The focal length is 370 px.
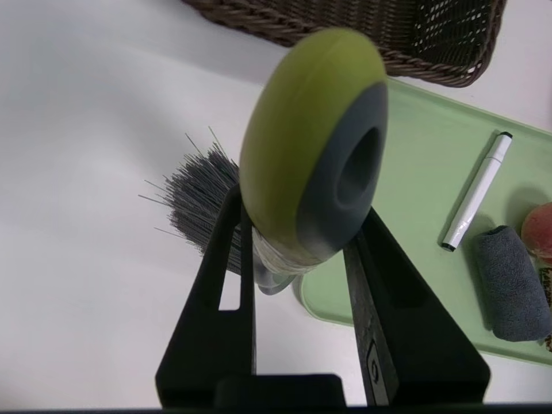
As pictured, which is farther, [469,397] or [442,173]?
[442,173]

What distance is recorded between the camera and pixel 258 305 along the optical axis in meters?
0.385

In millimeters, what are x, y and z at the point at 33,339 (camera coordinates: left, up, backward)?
(231, -126, -342)

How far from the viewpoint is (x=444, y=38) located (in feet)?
1.213

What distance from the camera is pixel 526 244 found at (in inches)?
16.68

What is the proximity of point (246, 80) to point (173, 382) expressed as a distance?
0.365 meters

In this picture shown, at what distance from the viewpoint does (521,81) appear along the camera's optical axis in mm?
461

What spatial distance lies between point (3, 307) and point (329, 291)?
319 mm

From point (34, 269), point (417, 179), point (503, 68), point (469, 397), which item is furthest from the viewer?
point (503, 68)

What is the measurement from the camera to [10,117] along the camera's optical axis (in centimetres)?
34.5

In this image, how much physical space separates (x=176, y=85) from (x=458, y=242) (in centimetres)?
34.7

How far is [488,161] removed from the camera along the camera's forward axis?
426 mm

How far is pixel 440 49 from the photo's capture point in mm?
370

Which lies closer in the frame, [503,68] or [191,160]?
[191,160]

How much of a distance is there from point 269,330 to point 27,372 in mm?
234

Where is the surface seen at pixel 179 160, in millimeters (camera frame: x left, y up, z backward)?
(98, 47, -373)

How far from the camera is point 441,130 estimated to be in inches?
16.91

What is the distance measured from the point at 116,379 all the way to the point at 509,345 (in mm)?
438

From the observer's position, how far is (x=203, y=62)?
0.381 meters

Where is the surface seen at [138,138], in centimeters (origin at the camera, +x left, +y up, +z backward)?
(13.8, 6.8, -36.6)

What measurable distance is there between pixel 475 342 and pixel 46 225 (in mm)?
479

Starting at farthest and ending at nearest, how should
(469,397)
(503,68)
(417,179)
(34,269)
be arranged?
(503,68) > (417,179) > (34,269) > (469,397)
